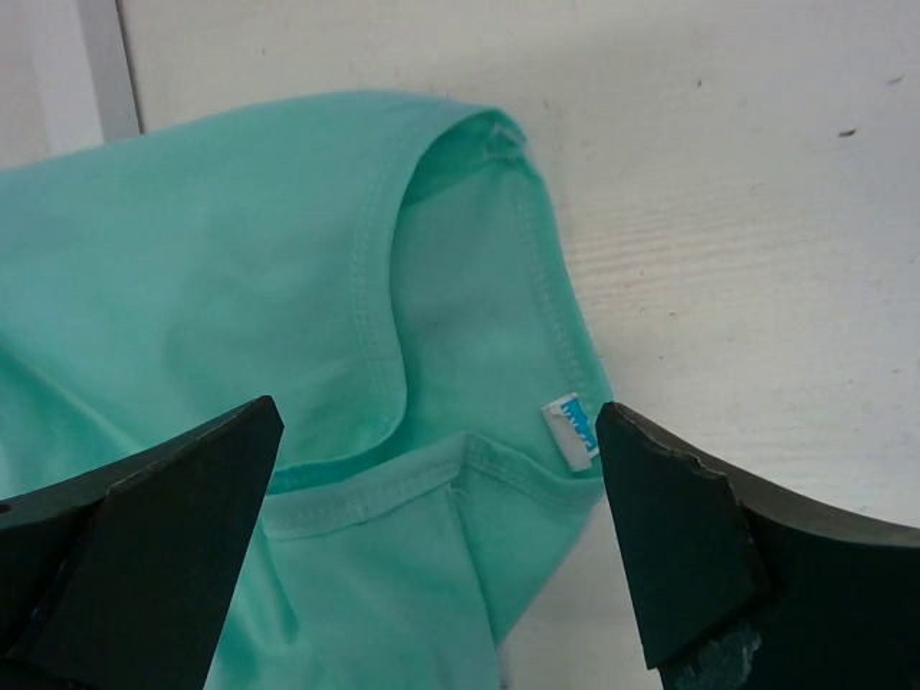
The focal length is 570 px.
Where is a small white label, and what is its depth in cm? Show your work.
Position in the image: (569, 424)
Edges: (556, 400), (591, 464)
Apparent span = sqrt((591 - 556)**2 + (464 - 400)**2) = 73 px
Actual span ~ 2.7 cm
Depth = focal length * actual span / apparent span = 570 * 2.7 / 73 = 21.1 cm
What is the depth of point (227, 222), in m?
0.193
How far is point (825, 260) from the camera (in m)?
0.192
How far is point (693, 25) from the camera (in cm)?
19.8
